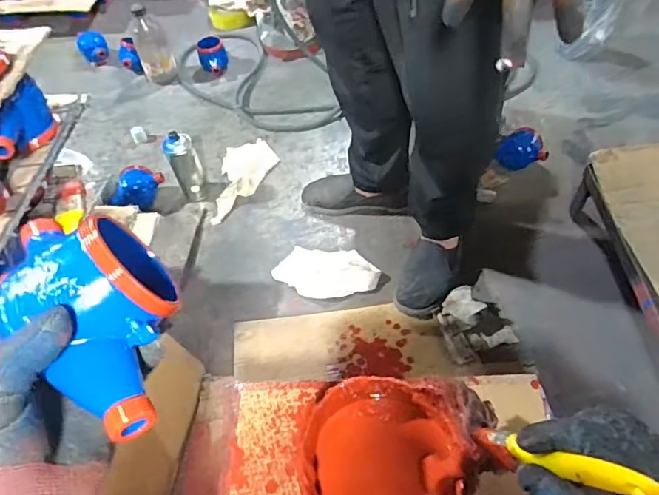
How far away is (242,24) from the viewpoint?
169.5cm

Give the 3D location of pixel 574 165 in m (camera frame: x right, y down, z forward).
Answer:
(0.603, -0.202, 1.205)

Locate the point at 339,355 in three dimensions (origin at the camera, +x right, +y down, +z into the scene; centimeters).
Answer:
(2.1, 20.1, 93.7)

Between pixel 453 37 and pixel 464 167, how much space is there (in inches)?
10.82

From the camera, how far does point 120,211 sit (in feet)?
2.714

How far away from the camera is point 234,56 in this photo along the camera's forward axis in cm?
163.7

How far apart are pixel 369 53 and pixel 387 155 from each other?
236 mm

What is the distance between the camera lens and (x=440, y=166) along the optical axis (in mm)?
763

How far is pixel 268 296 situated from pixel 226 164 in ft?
1.383

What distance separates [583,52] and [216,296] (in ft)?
3.842

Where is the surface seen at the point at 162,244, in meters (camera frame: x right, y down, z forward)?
(-0.377, -0.007, 1.146)

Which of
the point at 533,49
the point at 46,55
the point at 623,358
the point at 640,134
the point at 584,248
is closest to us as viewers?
the point at 623,358

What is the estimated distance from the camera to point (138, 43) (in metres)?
1.457

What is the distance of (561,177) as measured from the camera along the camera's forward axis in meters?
1.207

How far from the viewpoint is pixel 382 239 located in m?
1.106

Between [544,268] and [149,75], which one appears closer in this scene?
[544,268]

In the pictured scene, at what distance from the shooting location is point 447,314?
3.125ft

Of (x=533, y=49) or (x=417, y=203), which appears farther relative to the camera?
(x=533, y=49)

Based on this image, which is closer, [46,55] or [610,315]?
[610,315]

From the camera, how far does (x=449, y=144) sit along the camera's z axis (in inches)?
28.34

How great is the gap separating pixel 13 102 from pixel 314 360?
601 mm

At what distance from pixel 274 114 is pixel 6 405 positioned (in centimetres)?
124.3

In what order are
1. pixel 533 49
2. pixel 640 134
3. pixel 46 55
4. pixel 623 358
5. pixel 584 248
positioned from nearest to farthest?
pixel 623 358
pixel 584 248
pixel 640 134
pixel 533 49
pixel 46 55
